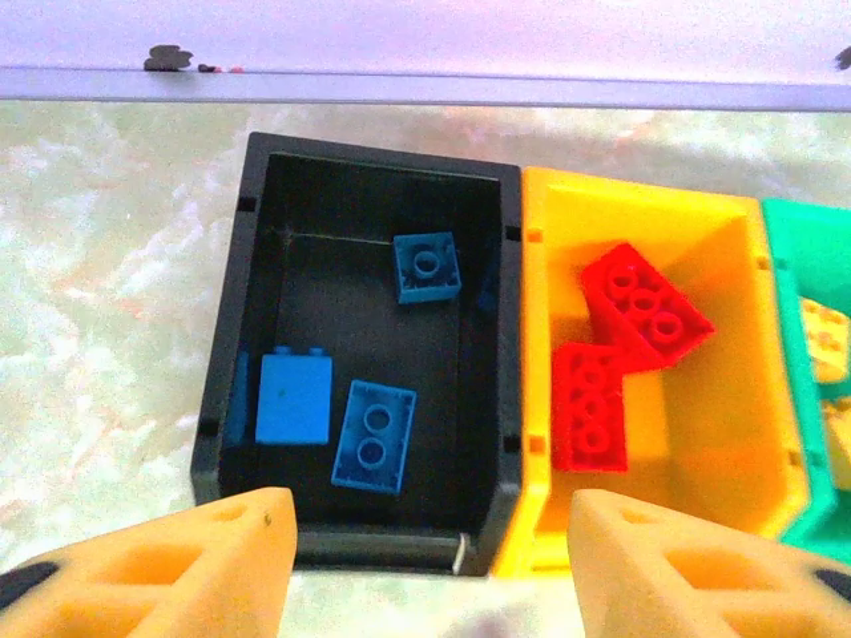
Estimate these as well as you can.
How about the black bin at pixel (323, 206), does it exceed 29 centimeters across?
no
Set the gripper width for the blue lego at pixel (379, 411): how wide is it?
3.2 centimeters
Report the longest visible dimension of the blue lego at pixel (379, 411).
4.8 centimeters
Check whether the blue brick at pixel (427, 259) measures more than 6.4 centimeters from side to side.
no
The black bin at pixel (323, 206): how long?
18.1 centimeters
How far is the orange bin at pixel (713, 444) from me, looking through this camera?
25.5 centimeters
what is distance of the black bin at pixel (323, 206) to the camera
25.9 centimeters
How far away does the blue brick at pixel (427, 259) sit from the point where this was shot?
27.8 centimeters
